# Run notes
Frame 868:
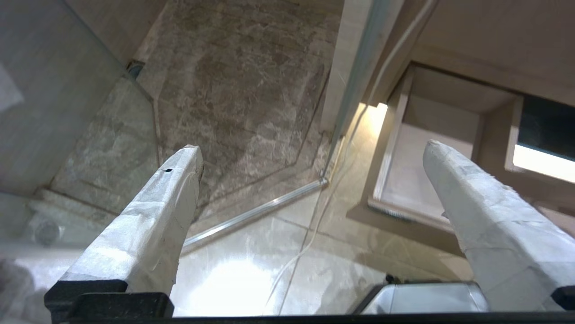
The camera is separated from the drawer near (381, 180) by 0.603 metres.
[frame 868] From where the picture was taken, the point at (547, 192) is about 0.659 metres away.
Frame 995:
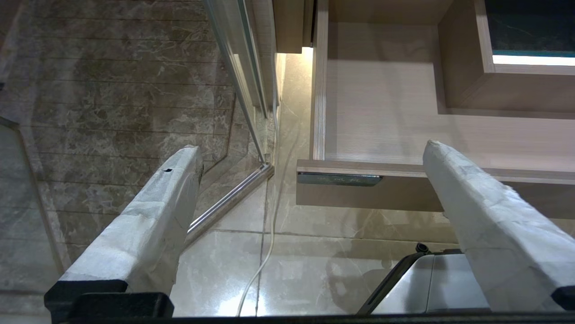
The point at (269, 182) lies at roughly 0.723 metres from the camera.
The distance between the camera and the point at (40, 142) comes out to 0.743 metres.
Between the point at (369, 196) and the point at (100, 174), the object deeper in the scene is the point at (100, 174).
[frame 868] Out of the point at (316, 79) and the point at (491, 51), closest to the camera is the point at (491, 51).
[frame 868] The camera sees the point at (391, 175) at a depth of 0.721 metres.
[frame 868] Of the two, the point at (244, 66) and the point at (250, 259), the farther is the point at (244, 66).
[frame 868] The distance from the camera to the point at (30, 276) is 0.840 metres.
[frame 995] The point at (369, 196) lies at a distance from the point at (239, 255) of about 0.402 metres.
